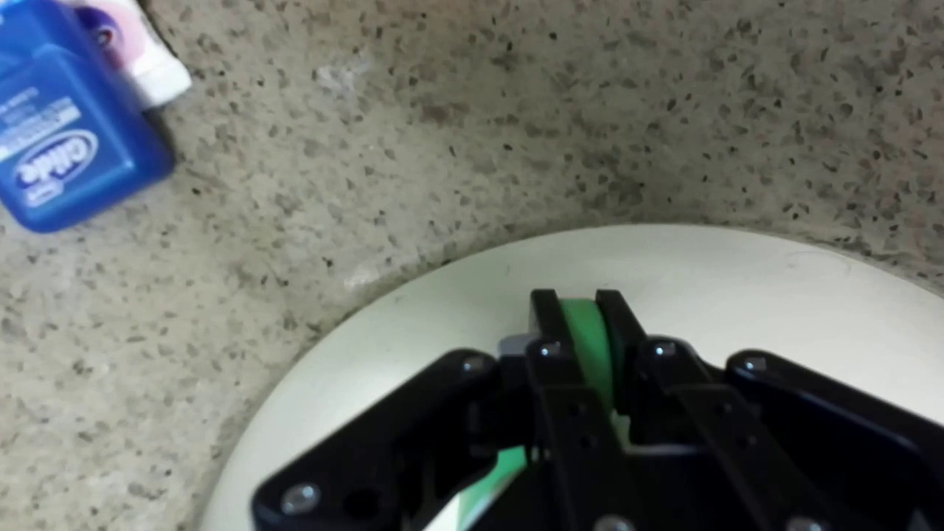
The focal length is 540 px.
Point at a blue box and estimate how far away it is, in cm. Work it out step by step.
Location: (83, 150)
Edges: (86, 32), (86, 218)
Span in pixels = 218 - 32 = 186 px
True span ~ 4.8 cm
Distance from the camera = focal length * true span / span in pixels = 540 * 4.8 / 186 = 13.9 cm
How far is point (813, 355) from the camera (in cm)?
15.8
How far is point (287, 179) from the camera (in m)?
0.156
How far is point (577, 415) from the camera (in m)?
0.096
